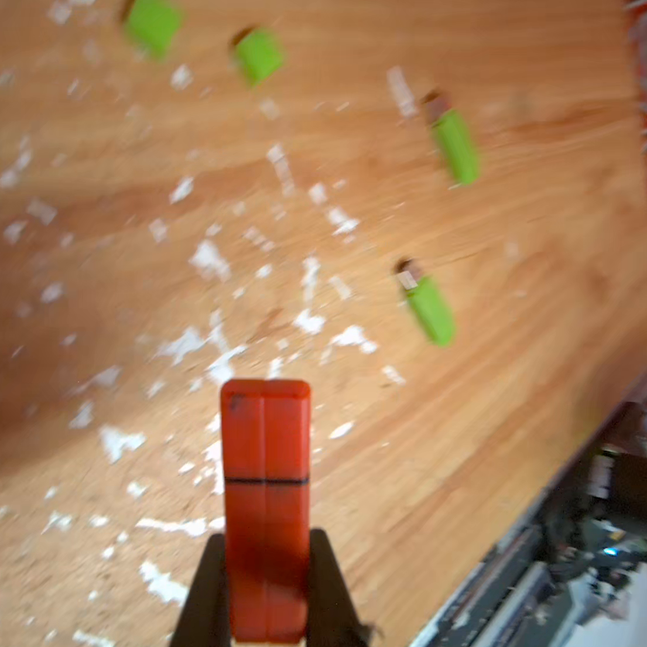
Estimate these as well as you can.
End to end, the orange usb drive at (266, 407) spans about 2.1 in.
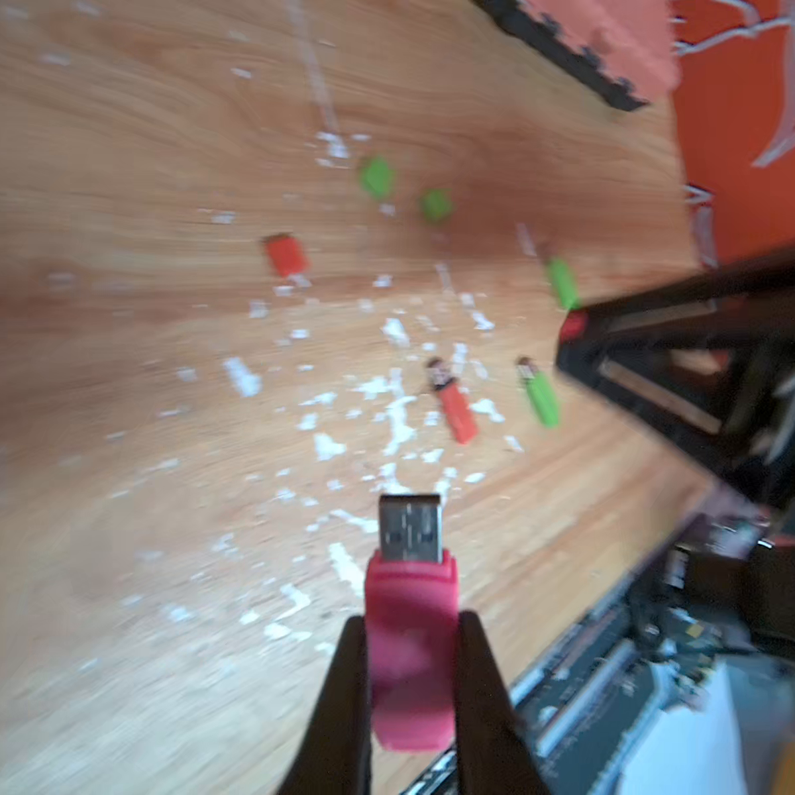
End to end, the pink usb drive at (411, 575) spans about 2.0 in.
